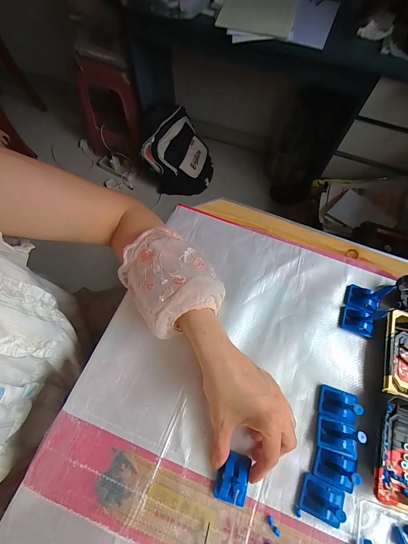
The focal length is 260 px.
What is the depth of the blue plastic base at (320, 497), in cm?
27.0
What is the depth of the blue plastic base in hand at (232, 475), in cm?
27.7
